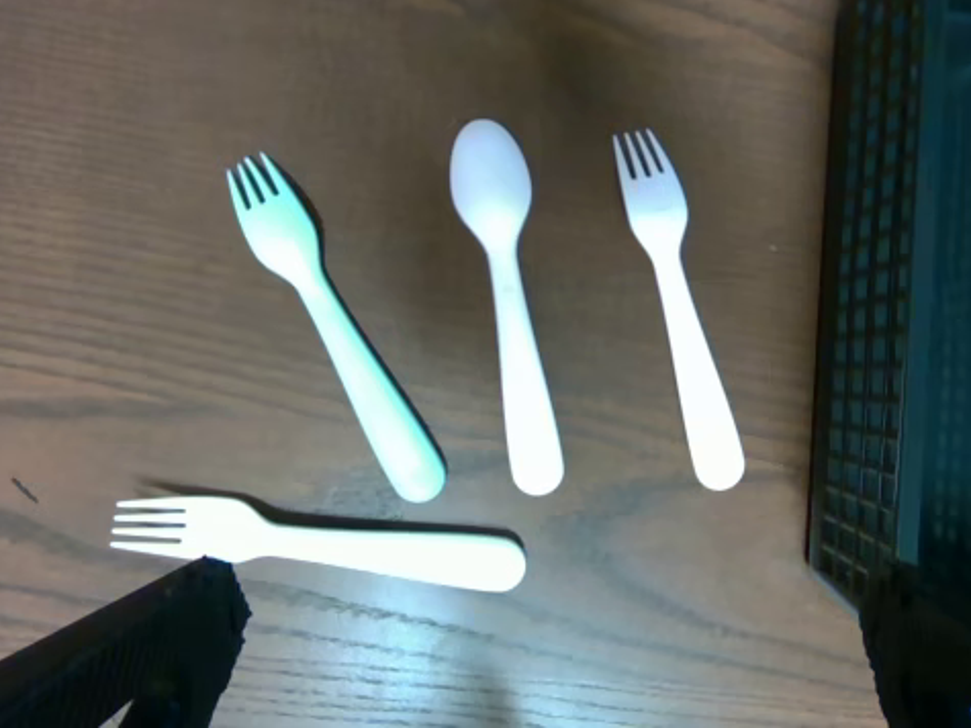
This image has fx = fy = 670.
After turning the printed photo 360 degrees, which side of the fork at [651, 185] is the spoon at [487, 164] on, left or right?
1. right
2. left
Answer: 2
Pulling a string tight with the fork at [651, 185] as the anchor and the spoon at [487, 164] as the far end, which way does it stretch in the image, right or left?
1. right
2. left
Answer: 2
